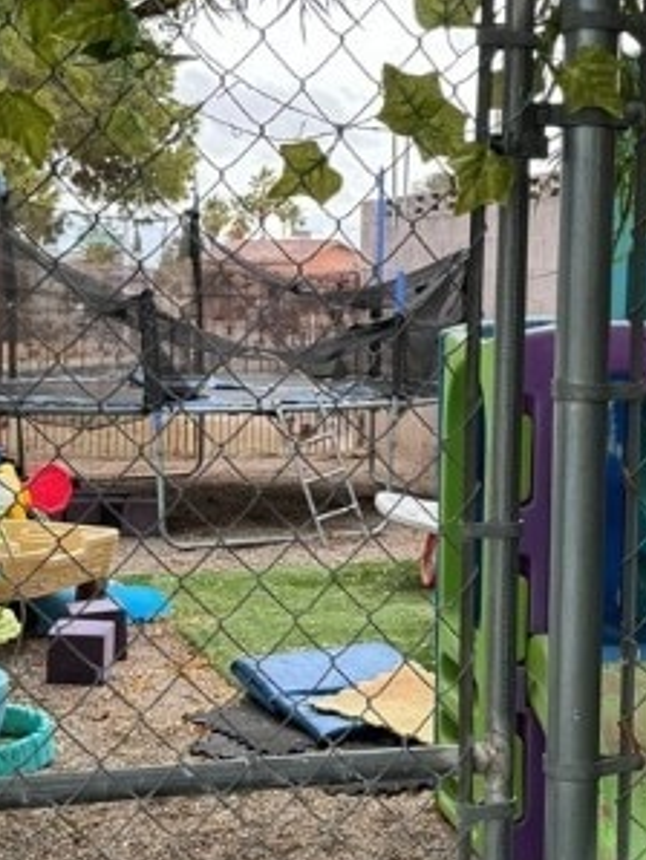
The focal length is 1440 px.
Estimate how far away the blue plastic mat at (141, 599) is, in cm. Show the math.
Endpoints: (106, 595), (170, 602)
Real size ≈ 27.7 cm
Apparent size = √((170 - 106)² + (602 - 595)²) = 64 px
Distance = focal length · real size / apparent size = 1440 · 27.7 / 64 = 623.2 cm
